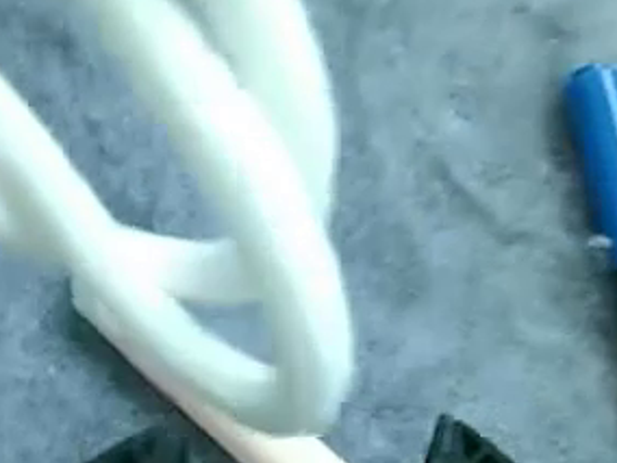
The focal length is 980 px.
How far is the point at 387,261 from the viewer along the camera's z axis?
0.182 m

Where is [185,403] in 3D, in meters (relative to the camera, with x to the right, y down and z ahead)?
(-0.021, 0.029, 0.166)

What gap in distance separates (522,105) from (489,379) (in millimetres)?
56

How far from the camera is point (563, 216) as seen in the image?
0.189 metres

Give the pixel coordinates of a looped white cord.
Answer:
(194, 133)

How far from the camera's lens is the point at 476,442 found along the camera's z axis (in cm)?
12.4

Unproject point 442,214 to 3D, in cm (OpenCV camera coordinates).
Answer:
(2.5, -0.3, 18.7)

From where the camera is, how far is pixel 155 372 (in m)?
0.168

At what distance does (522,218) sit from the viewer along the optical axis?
188 mm

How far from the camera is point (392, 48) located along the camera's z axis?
0.198 meters

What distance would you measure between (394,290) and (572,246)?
35mm

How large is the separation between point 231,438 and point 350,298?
3.4 centimetres

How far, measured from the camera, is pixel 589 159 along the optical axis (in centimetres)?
18.7

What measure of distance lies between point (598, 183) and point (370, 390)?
2.25 inches

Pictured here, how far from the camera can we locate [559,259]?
0.610 feet
